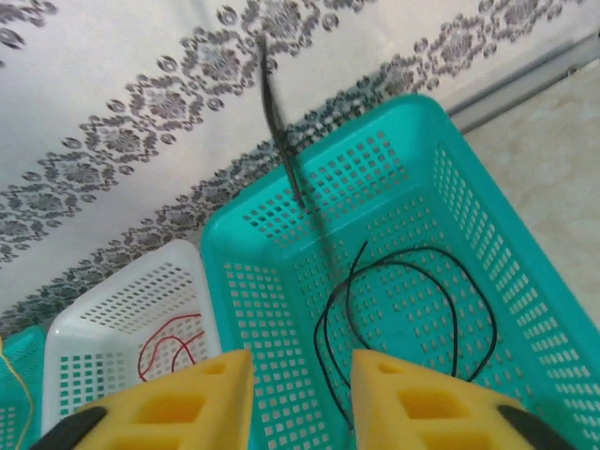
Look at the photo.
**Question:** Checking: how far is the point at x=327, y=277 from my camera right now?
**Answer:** 41.4 centimeters

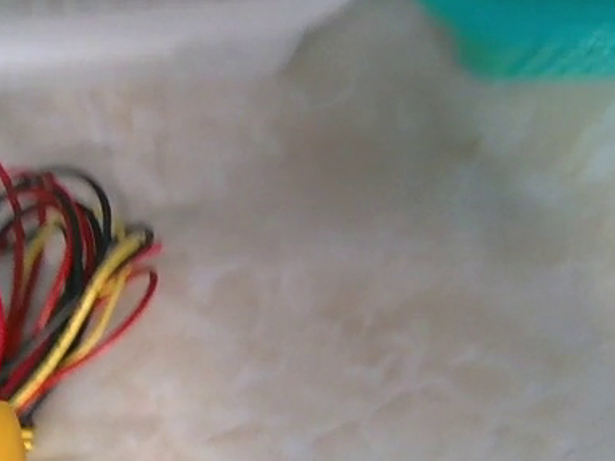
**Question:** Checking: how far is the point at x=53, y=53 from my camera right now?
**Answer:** 17.7 centimeters

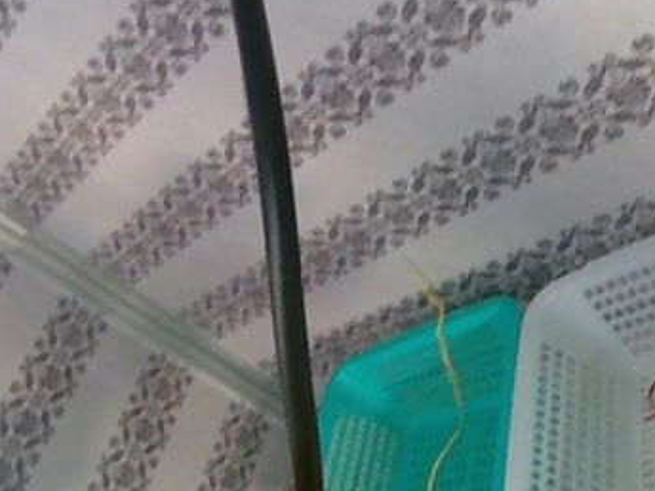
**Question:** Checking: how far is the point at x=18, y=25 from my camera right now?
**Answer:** 64.8 centimeters

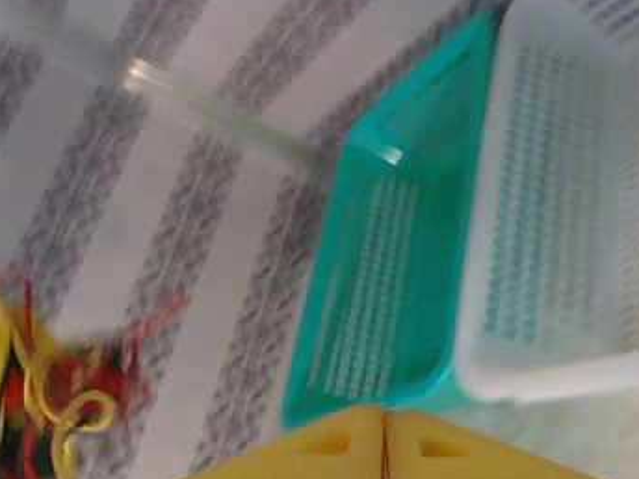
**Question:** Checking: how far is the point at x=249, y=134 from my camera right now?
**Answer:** 97.9 centimeters

